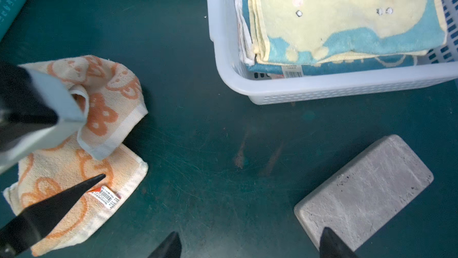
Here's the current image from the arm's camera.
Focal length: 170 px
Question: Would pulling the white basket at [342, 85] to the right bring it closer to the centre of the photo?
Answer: no

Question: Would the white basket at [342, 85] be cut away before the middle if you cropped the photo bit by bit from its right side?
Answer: yes

